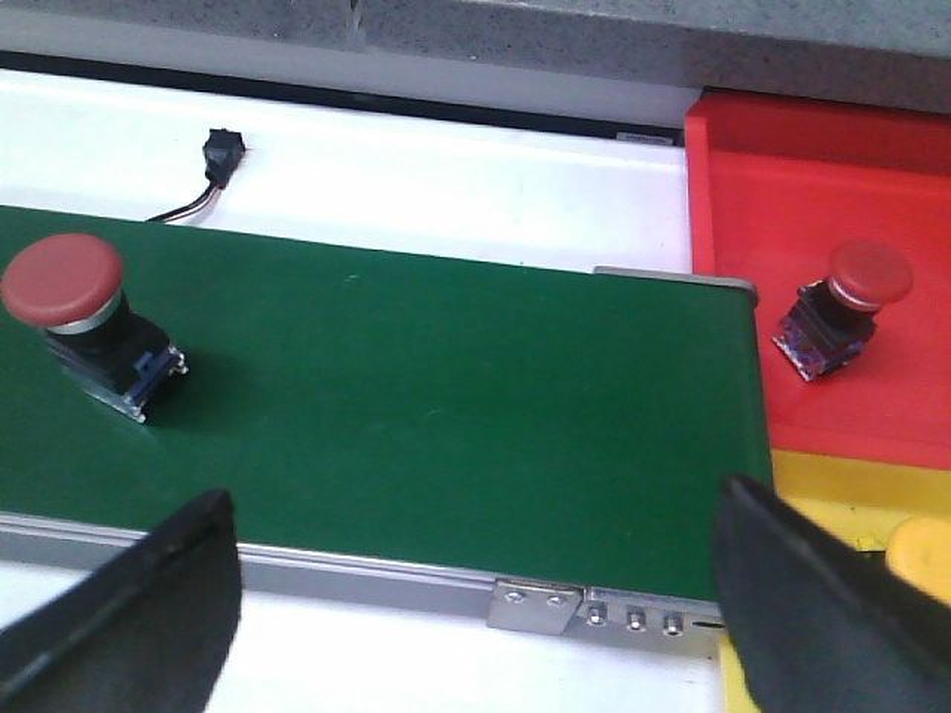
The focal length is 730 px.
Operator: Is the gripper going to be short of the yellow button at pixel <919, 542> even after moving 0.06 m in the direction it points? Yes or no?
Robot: Yes
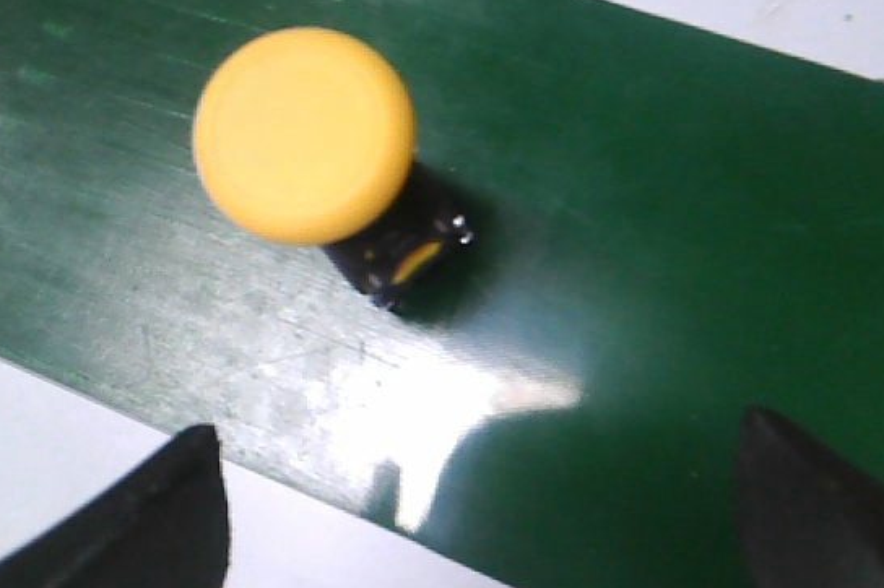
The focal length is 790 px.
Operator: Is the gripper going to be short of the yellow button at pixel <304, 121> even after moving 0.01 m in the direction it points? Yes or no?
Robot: Yes
